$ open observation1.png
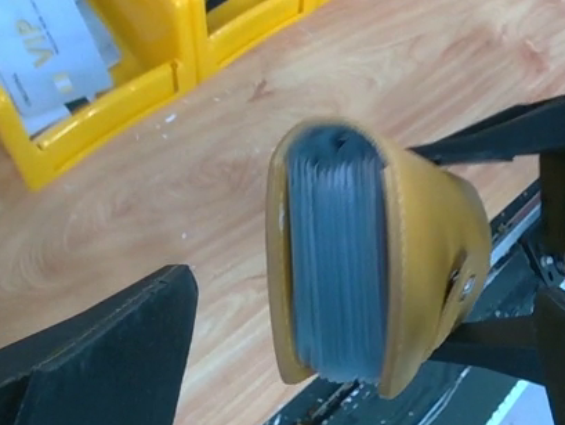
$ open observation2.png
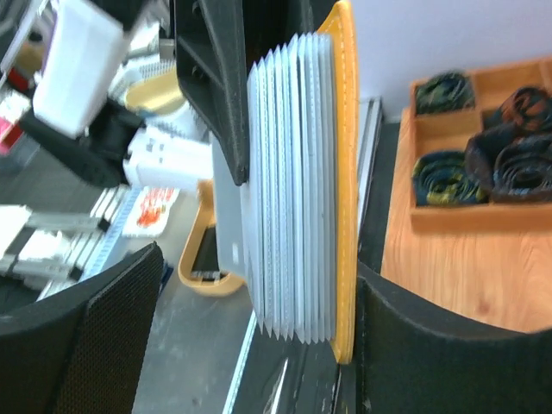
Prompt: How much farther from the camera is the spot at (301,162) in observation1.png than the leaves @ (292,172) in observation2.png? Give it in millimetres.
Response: 37 millimeters

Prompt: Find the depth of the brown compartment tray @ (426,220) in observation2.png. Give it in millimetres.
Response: 471 millimeters

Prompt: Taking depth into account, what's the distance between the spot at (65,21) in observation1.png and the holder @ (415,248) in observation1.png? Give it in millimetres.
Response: 292 millimeters

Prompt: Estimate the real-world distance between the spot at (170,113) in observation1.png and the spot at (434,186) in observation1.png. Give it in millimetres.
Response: 285 millimeters

